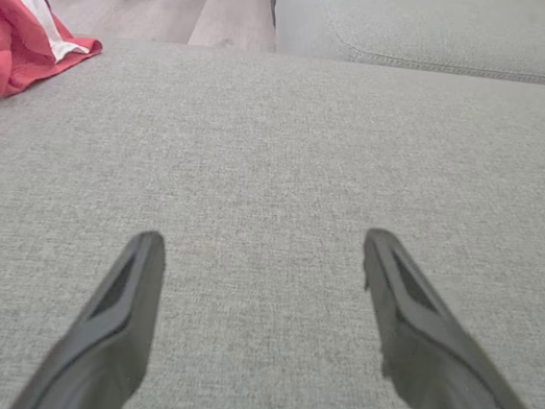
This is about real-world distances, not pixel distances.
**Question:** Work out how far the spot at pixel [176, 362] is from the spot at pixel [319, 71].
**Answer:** approx. 290 millimetres

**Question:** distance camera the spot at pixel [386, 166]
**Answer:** approx. 278 millimetres

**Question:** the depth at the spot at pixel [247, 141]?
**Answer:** approx. 285 millimetres

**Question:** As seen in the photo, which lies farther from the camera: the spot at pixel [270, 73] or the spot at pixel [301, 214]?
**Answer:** the spot at pixel [270, 73]

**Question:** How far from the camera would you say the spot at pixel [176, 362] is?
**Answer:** approx. 172 millimetres

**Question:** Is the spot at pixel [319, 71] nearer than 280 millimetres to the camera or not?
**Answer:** no

